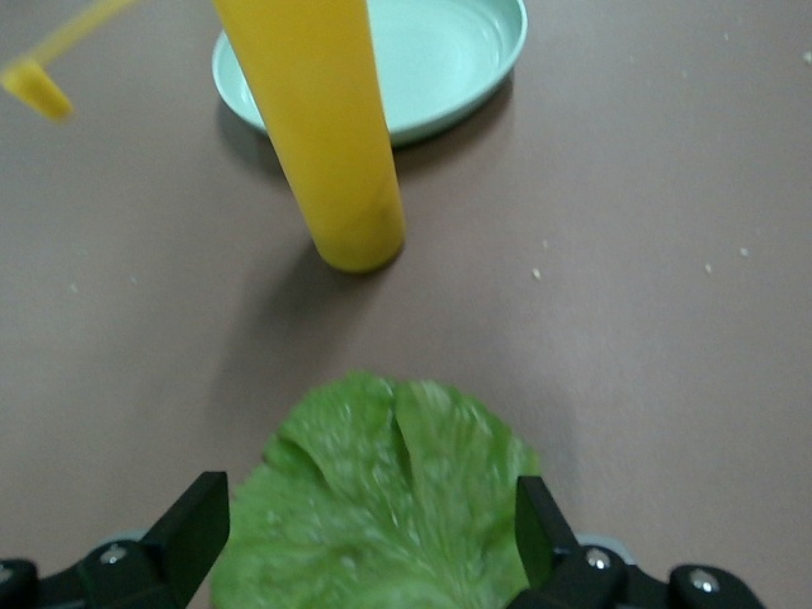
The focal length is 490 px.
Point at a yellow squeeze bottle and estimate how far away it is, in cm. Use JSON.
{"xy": [324, 127], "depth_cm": 17.1}
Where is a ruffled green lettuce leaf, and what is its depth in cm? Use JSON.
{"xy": [381, 508], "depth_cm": 17.2}
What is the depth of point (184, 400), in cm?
21.7
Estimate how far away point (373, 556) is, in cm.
16.5
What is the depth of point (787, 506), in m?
0.170
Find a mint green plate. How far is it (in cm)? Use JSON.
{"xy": [444, 51], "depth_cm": 31.7}
